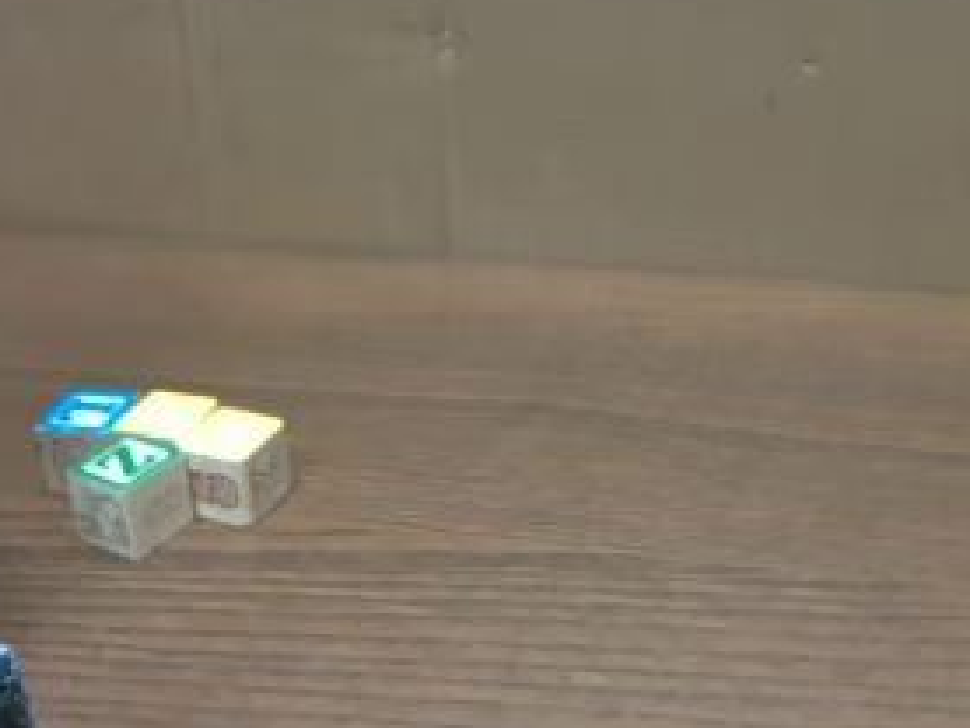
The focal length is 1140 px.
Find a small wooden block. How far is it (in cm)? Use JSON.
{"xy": [131, 477], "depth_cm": 39.8}
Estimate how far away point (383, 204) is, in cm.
64.2
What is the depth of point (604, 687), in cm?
35.0
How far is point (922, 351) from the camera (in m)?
0.55
